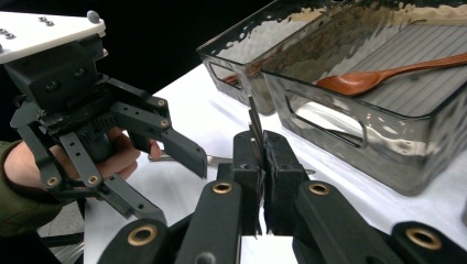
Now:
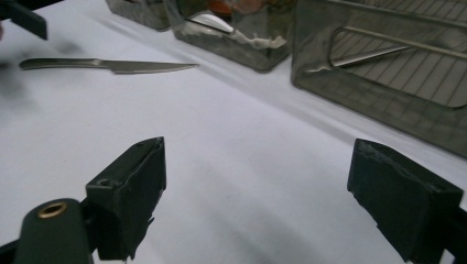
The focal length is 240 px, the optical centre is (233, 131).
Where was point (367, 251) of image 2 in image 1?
out of view
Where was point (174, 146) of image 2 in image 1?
out of view
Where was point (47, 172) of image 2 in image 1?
out of view
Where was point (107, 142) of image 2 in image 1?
out of view
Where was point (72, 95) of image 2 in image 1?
[187, 196]
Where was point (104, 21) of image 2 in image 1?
[211, 100]
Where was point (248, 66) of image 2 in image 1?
[380, 179]
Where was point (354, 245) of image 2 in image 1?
out of view
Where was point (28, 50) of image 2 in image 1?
hidden
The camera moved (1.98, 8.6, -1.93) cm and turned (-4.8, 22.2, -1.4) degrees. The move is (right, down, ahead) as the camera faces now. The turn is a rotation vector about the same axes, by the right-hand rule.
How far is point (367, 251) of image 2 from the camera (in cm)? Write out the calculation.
Same point in image 1: out of view, so can't triangulate
Estimated depth ≈ 12.0 cm
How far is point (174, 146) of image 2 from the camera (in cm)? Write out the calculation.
Same point in image 1: out of view, so can't triangulate
Estimated depth ≈ 18.3 cm
